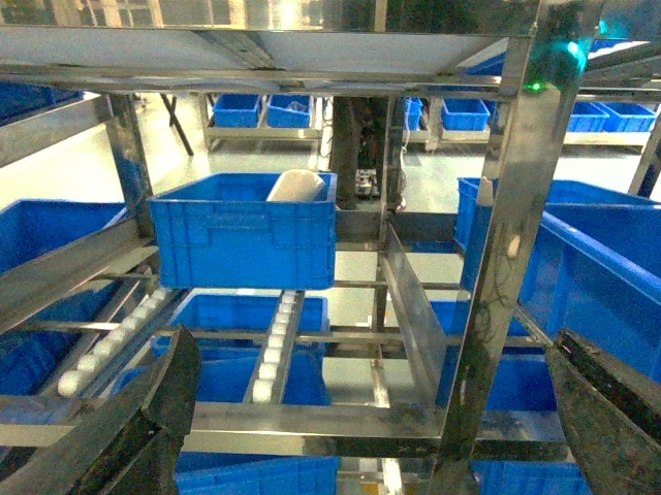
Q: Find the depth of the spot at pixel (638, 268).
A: Roughly 42.3cm.
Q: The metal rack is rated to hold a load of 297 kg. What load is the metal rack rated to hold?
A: 297 kg
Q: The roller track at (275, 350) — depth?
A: Roughly 57.8cm.
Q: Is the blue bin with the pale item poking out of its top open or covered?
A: It is open at the top.
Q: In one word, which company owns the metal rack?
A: Unknown
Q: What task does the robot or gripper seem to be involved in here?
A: It seems to be handling or moving bins on a metal rack with rollers.
